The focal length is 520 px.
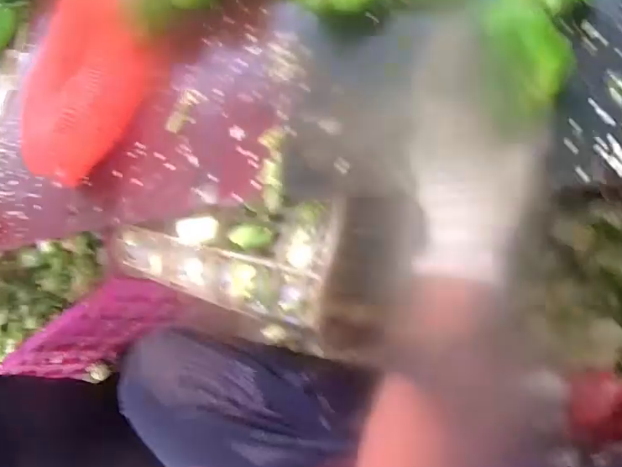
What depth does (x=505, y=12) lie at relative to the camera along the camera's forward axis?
0.961ft

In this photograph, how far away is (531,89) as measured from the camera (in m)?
0.30

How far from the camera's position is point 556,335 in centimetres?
46.0

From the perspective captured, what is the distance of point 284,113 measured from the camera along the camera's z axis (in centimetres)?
45.3

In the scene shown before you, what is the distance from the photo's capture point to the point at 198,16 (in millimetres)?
511

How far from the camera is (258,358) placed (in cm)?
42.9

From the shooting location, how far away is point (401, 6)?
16.65 inches
